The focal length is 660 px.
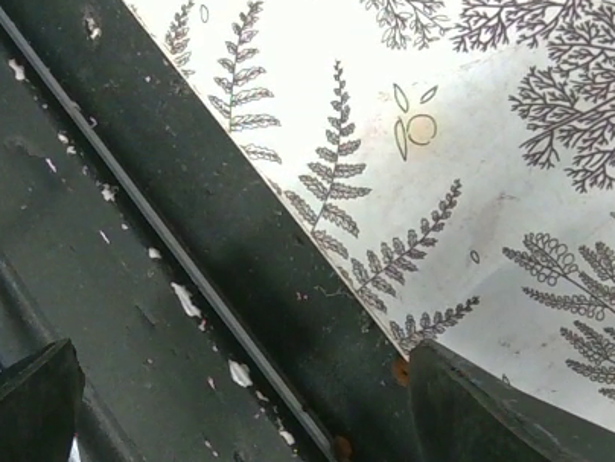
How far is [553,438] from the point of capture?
89mm

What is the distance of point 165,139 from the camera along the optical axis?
18.8 centimetres

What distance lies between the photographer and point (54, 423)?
0.124 metres

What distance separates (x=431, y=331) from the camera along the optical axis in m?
0.162

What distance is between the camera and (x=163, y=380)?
0.583 feet

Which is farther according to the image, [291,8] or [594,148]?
[291,8]

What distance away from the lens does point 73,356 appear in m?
0.140

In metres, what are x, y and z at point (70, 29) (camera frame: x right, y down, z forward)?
(-0.073, -0.061, 0.198)

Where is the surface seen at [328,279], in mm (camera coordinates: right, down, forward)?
(5, 13, 173)

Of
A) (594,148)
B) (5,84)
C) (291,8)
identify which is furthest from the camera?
(5,84)

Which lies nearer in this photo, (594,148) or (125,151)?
(594,148)

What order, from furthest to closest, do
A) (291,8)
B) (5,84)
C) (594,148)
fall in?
1. (5,84)
2. (291,8)
3. (594,148)

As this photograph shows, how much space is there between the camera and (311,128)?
173 millimetres

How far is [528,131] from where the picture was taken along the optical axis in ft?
0.525

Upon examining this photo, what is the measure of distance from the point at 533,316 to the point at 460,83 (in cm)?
5.8

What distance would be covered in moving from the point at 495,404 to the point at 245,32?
0.119 metres

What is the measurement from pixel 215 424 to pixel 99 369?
38mm

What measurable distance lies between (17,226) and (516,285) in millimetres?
141

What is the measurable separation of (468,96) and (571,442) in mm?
97

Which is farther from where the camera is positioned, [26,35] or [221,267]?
[26,35]

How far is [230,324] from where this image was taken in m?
0.180

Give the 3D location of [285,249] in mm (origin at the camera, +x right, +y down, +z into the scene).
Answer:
(-6, 5, 177)

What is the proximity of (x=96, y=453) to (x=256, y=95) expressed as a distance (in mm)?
110
